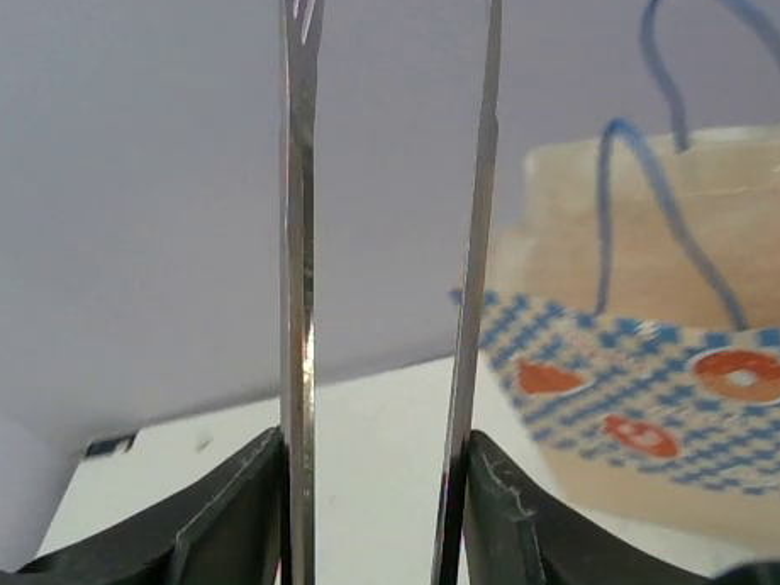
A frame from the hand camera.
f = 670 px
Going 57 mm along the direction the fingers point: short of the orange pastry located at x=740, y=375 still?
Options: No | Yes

Yes

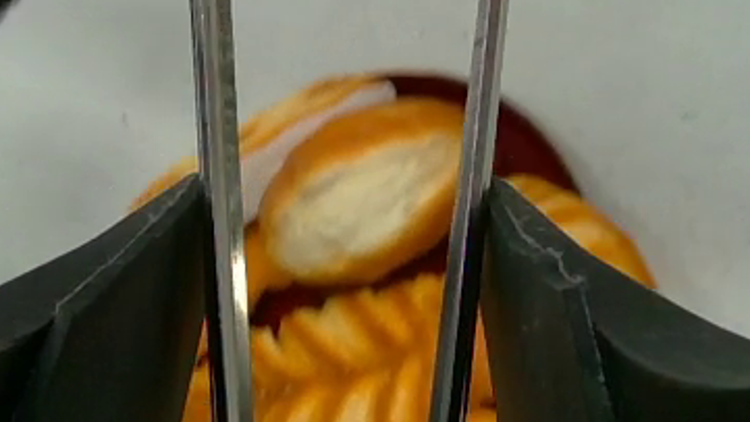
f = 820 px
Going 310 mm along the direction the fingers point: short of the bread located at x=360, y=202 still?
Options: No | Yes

No

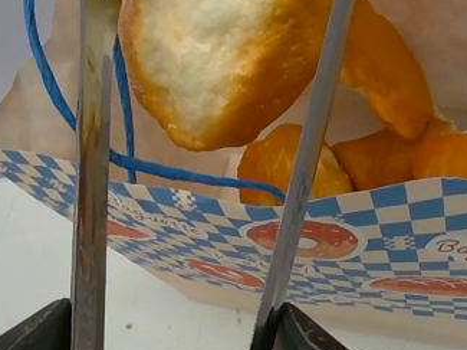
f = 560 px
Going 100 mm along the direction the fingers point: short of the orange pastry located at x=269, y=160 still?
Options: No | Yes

Yes

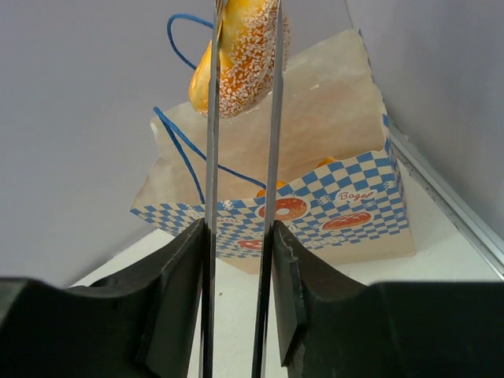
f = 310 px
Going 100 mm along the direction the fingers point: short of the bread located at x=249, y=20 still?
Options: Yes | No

No

